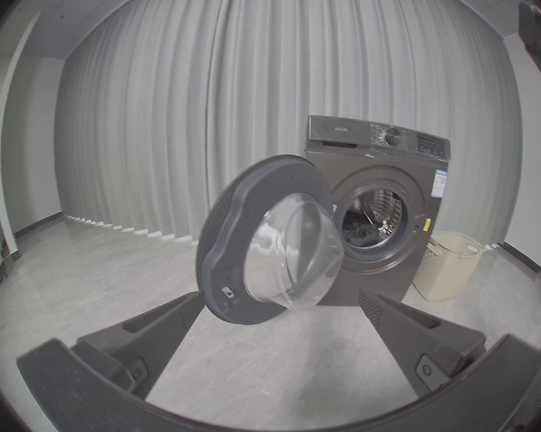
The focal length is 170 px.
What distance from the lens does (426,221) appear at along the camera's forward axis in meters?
0.515

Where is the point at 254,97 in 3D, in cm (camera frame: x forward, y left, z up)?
(93.3, 11.5, 78.1)

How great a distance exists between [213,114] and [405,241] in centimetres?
129.5

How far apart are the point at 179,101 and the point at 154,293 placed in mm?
1280

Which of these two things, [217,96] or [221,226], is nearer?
[221,226]

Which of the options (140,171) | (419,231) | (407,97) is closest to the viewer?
(419,231)

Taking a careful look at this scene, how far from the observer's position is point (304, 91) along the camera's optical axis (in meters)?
0.869

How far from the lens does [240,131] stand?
1.003m

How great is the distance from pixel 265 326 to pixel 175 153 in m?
1.281

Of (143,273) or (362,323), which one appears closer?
(362,323)

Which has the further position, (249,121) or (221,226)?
(249,121)

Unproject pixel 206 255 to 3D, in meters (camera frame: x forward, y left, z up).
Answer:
(0.274, 0.111, -0.069)

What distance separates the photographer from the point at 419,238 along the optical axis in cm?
54.3

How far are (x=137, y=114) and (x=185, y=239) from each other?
1181 mm

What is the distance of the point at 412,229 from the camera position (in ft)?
1.787

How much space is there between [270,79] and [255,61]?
191 mm

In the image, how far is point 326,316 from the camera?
0.694m

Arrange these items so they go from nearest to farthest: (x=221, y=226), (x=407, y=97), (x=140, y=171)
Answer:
(x=221, y=226), (x=407, y=97), (x=140, y=171)

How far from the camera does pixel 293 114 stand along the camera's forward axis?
918 mm

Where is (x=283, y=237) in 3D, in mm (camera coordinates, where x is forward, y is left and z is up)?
(309, -25, -40)

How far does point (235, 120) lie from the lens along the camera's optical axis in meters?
0.959

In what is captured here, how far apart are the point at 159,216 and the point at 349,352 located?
1.599 metres

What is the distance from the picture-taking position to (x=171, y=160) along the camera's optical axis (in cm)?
112.3
